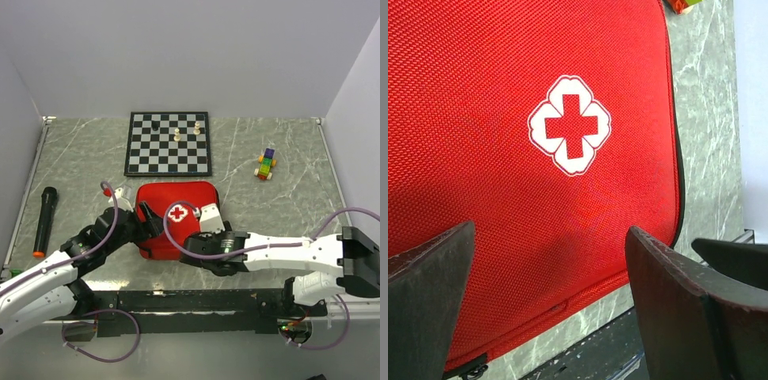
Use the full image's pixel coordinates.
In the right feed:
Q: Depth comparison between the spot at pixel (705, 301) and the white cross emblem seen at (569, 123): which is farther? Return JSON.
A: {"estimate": "white cross emblem seen at (569, 123)"}
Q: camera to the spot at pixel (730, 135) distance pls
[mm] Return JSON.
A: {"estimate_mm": 632}
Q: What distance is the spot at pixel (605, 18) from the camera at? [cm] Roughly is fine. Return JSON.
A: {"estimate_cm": 21}
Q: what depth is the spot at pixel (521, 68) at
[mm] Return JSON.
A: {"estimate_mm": 165}
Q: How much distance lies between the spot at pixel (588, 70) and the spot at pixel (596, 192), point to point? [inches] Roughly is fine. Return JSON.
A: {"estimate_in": 3}
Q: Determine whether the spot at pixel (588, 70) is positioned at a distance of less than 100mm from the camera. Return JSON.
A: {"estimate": false}
